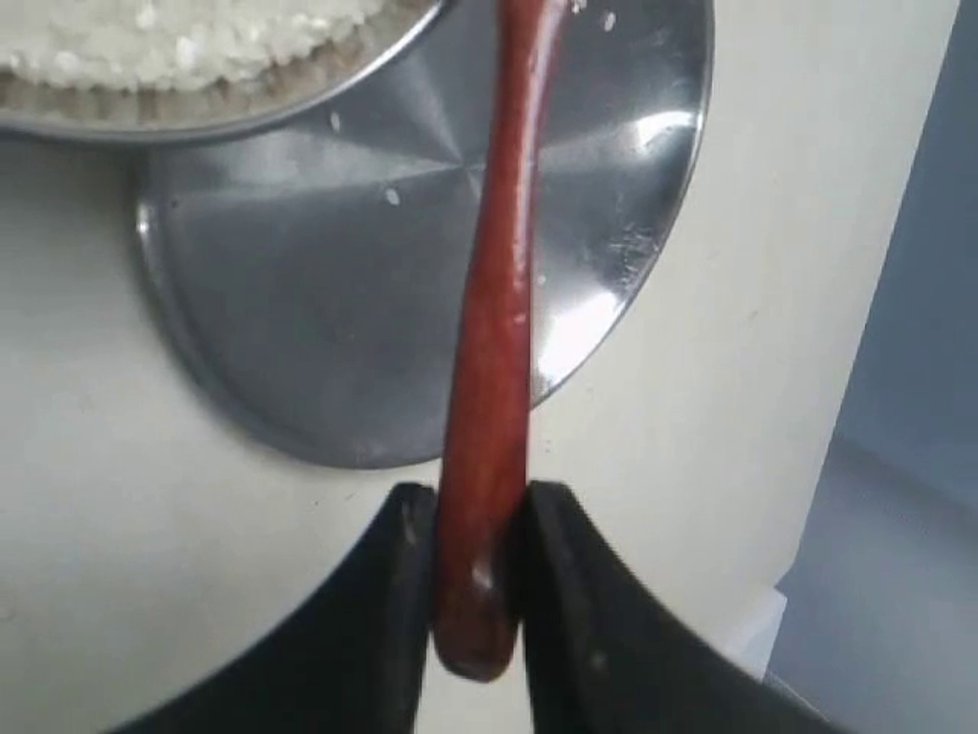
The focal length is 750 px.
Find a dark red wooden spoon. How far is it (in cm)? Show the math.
Location: (483, 470)
Opposite edges: (460, 335), (531, 341)
Span in the image = √((531 − 460)² + (341 − 335)²) = 71 px
Physical span ≈ 1.1 cm
Depth = focal length × physical span ÷ span in the image = 750 × 1.1 ÷ 71 = 11.6 cm
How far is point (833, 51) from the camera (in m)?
0.372
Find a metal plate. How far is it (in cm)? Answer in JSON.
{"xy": [307, 245], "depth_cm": 20.7}
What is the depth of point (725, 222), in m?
0.372
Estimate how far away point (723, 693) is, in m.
0.065
